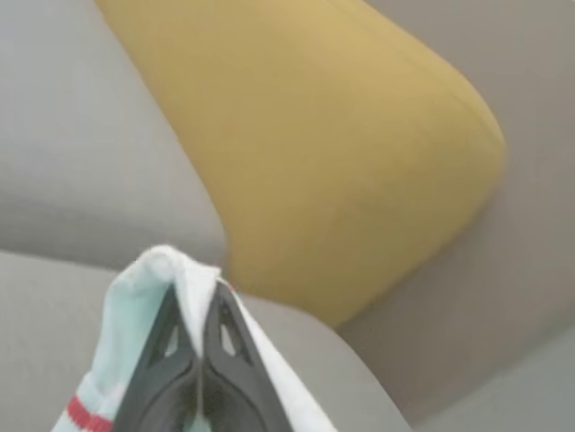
> depth from camera for the surface at [253, 104]
Give it in centimeters.
75.0 centimetres.
> Is the surface at [35, 42] at a shallower depth than the surface at [517, 223]? Reply YES or NO.
YES.
> Give the depth of the surface at [389, 343] relative to the camera. Give it in centimeters.
84.9 centimetres.
